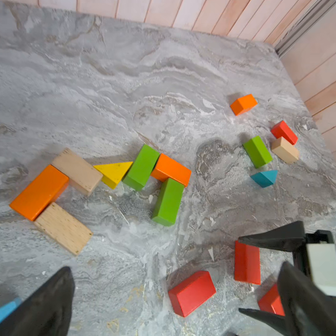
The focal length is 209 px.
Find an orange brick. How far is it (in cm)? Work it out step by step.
Location: (171, 170)
Edge pixels: (156, 164), (188, 180)
Size in pixels = sqrt((188 - 156)**2 + (180 - 164)**2) = 36 px
Physical size ~ 5.8 cm
Distance = focal length * physical size / size in pixels = 209 * 5.8 / 36 = 33.7 cm
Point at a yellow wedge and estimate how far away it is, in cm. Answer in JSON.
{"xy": [113, 173], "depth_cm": 28.7}
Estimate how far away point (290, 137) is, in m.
0.505
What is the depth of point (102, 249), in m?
0.273
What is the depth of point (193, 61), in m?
0.491
